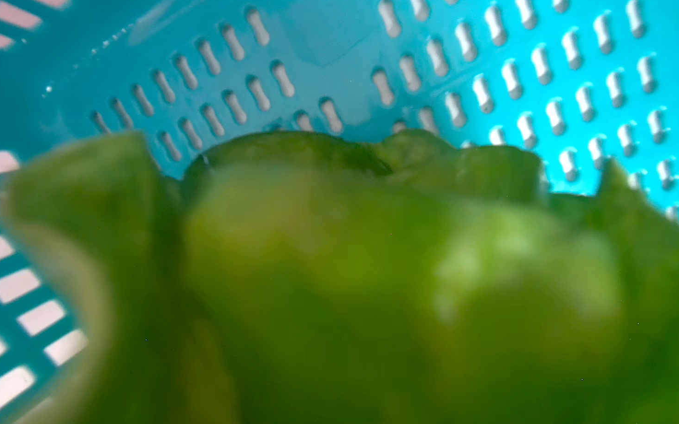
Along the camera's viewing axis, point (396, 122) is 4 inches out.
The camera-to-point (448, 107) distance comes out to 4 inches.
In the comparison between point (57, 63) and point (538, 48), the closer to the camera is point (538, 48).
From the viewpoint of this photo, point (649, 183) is 3 inches away.
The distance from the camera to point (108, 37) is 4 inches.
